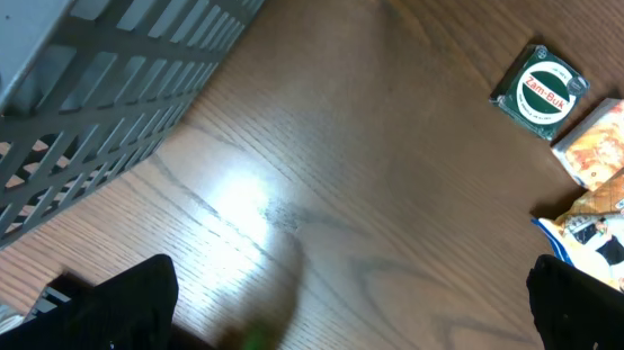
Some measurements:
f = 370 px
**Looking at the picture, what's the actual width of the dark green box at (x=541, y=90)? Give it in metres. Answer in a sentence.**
A grasp on the dark green box at (x=541, y=90) requires a jaw opening of about 0.066 m.

